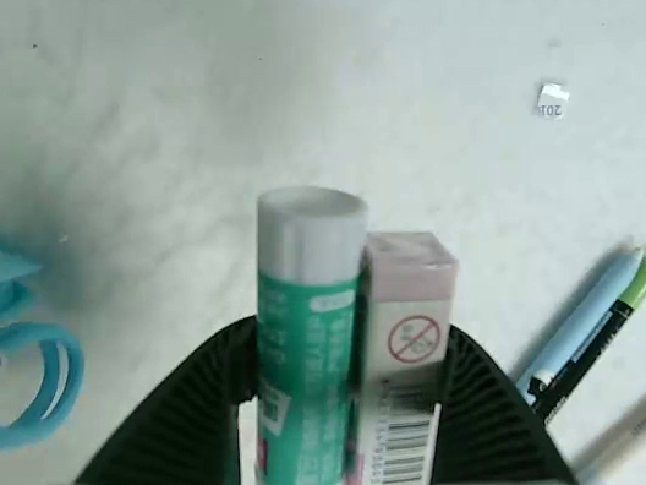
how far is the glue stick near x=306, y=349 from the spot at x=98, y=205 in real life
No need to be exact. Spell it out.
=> Fifteen centimetres
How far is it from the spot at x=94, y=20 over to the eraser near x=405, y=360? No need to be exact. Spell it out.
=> Nineteen centimetres
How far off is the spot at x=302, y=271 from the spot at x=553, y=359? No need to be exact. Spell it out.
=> Eighteen centimetres
